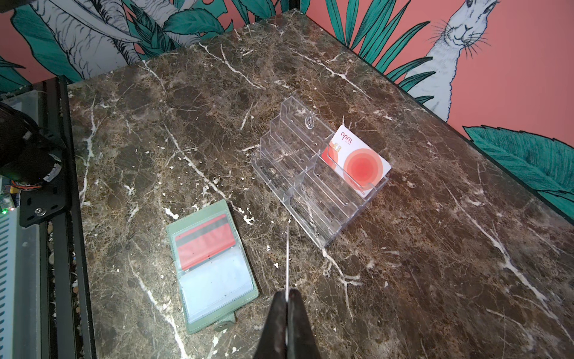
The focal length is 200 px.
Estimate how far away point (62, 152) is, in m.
0.41
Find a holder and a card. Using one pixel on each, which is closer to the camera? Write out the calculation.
Holder: pixel (297, 135), depth ≈ 33.7 cm
Card: pixel (347, 155), depth ≈ 29.0 cm
Depths: 29.0 < 33.7
Answer: card
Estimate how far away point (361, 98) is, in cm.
47.7
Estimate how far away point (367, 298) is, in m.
0.29
